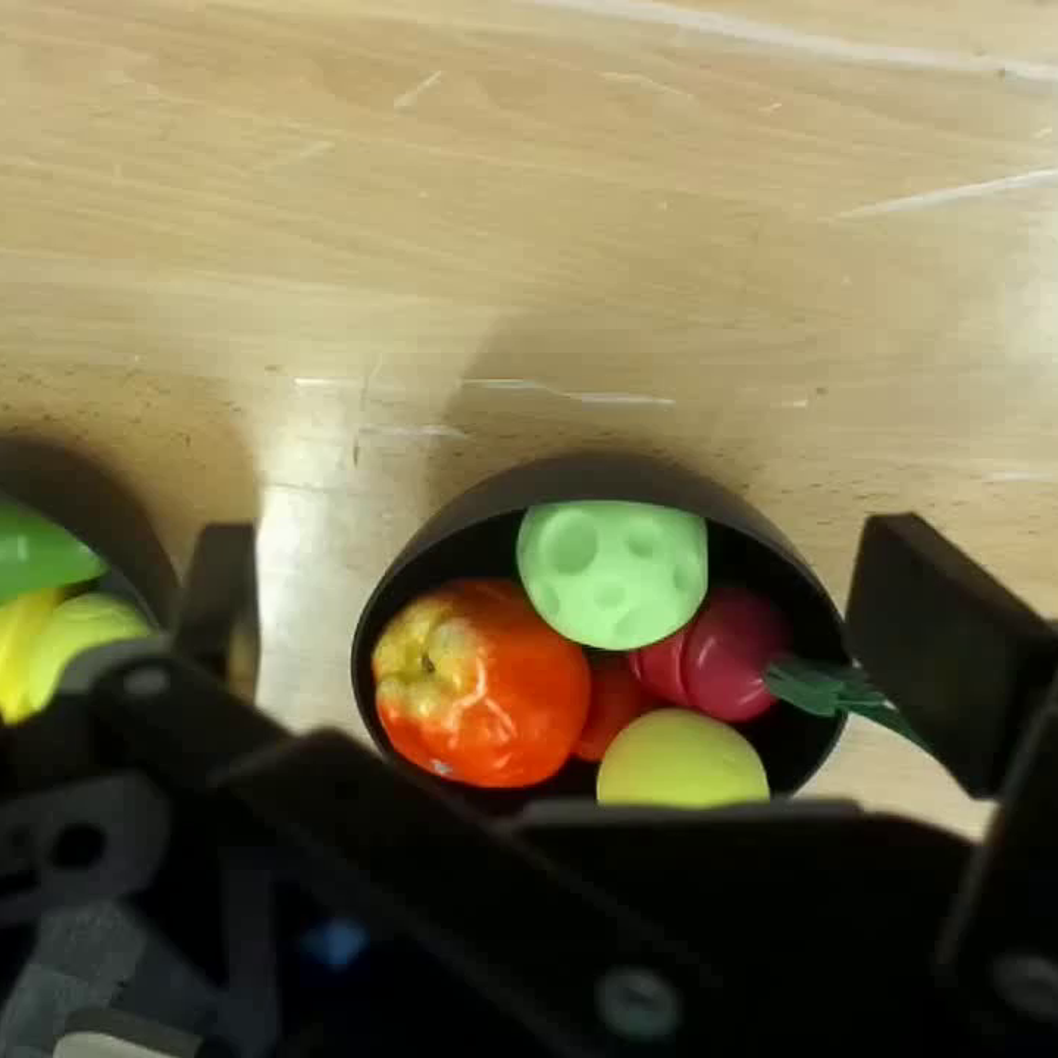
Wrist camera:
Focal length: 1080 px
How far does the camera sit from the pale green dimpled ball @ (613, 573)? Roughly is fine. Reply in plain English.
Depth: 0.36 m.

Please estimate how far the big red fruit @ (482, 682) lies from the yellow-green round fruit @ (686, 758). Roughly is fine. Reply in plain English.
It's about 0.08 m.

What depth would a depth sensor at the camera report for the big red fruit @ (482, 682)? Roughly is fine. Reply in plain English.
Its depth is about 0.36 m.

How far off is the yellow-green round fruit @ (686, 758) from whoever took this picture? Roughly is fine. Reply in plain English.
Around 0.37 m.

